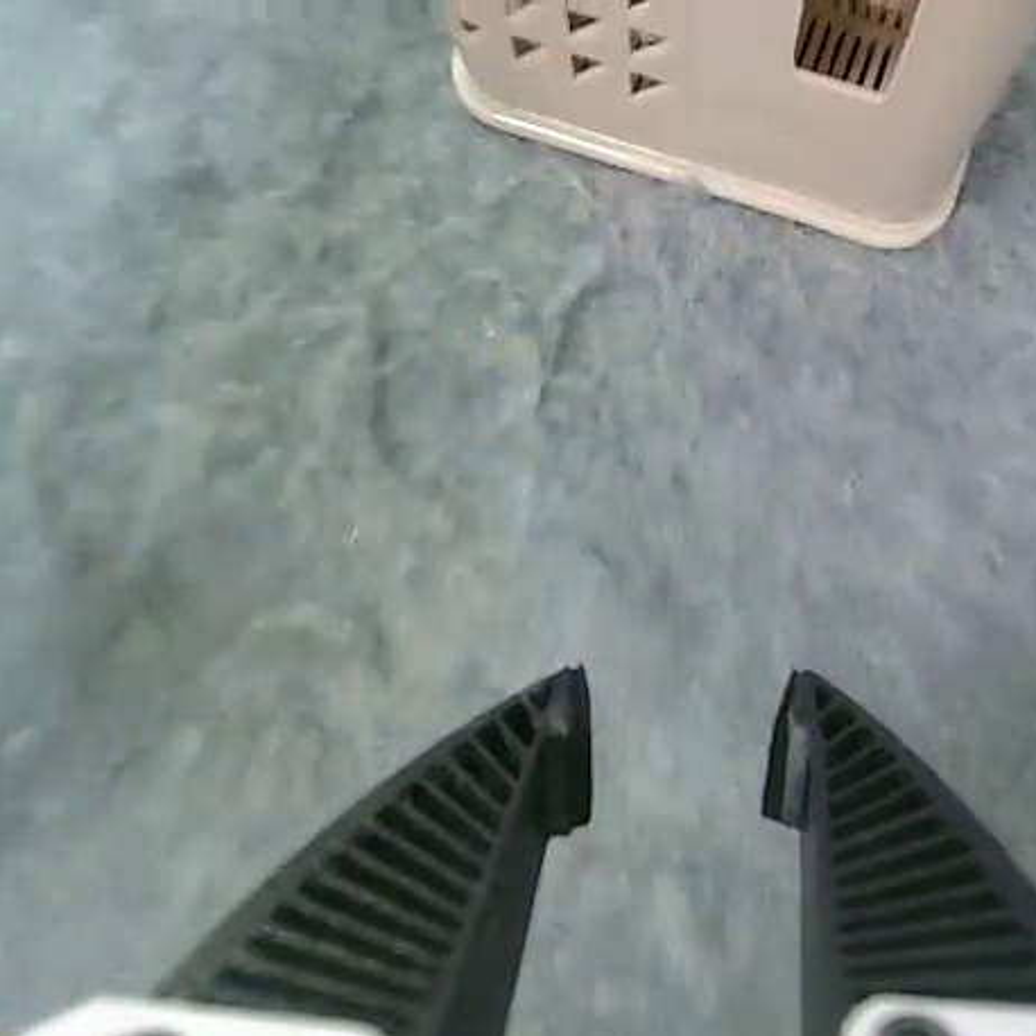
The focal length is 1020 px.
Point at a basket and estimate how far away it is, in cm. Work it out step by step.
Location: (718, 114)
Endpoints: (482, 124), (982, 124)
Apparent size = 982 − 482 = 500 px
True size ≈ 12.9 cm
Depth = focal length × true size / apparent size = 1020 × 12.9 / 500 = 26.3 cm
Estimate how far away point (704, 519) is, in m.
0.25
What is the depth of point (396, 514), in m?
0.26
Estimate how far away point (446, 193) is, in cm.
27.5
